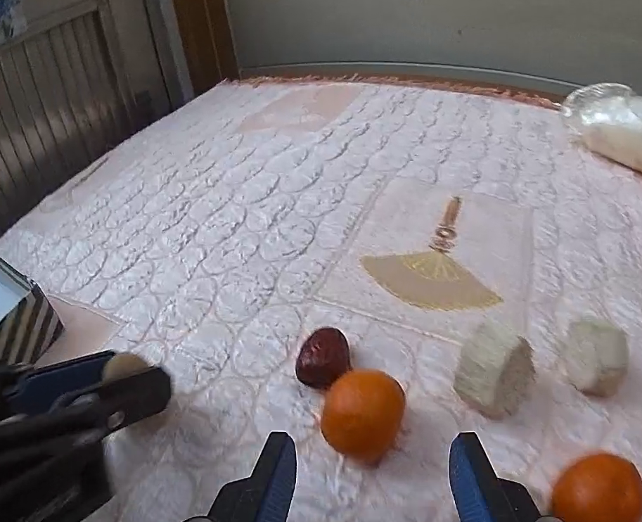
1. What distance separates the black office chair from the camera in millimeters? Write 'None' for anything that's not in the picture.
None
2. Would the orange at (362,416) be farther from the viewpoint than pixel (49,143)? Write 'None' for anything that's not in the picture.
no
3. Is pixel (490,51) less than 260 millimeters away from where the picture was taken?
no
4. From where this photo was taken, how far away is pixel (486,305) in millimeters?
195 millimeters
